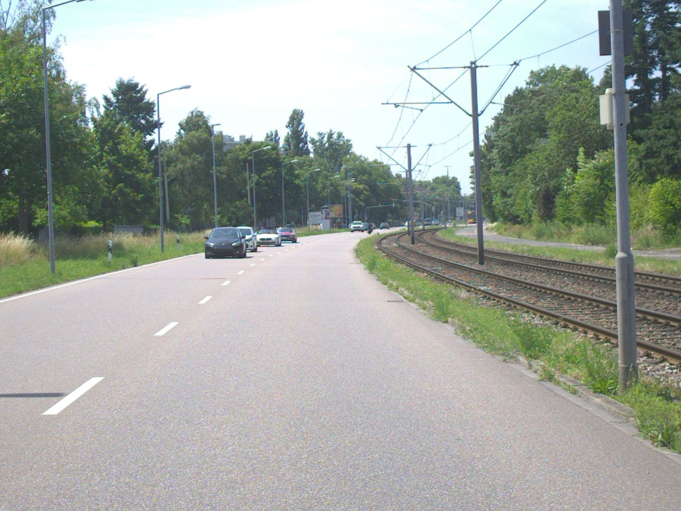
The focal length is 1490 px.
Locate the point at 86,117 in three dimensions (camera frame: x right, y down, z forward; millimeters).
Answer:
(-11345, -6145, 66510)

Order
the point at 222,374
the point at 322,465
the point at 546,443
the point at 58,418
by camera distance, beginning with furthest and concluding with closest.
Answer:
the point at 222,374
the point at 58,418
the point at 546,443
the point at 322,465

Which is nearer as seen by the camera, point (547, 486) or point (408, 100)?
point (547, 486)

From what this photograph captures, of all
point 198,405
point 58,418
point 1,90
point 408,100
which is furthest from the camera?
point 1,90

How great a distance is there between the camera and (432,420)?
38.6 ft

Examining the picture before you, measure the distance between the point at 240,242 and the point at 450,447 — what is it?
198 ft

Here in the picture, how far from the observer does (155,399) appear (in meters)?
13.0

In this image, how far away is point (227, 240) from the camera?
70.8 metres

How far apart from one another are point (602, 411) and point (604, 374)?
1553 mm

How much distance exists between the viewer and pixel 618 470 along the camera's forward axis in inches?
367

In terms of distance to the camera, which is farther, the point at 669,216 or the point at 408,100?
the point at 669,216

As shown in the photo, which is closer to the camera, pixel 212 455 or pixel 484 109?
pixel 212 455

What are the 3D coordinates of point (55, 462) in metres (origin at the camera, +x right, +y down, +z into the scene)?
(-1.84, 1.32, 9.58)

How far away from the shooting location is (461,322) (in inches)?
930

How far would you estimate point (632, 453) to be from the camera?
10.1m

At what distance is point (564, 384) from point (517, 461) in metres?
4.82

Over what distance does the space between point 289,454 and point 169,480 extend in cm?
119

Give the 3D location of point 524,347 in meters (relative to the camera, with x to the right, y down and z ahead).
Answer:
(2.15, 1.07, 17.54)

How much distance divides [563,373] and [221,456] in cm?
578

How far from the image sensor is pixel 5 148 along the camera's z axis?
218 feet

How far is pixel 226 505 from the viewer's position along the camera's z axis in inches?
321

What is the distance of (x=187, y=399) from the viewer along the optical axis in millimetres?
12989

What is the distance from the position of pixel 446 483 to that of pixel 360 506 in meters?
1.03
